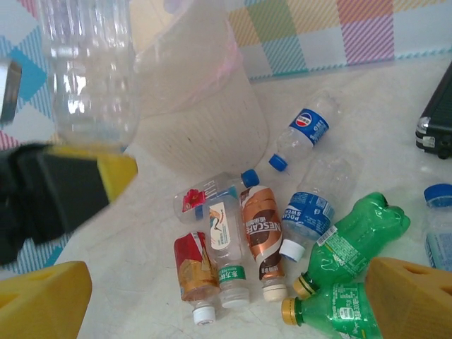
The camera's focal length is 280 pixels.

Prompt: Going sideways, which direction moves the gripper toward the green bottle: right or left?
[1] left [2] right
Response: 2

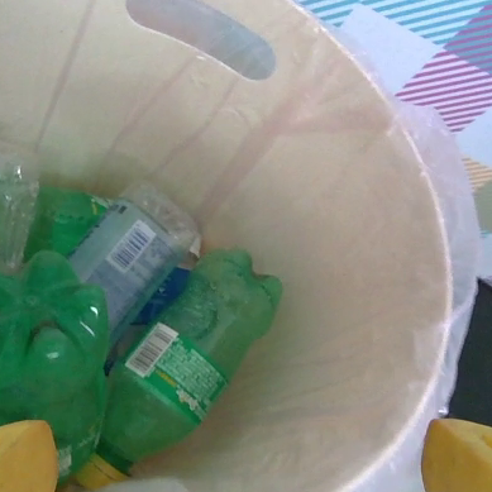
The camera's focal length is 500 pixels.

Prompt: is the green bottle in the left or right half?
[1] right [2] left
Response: 2

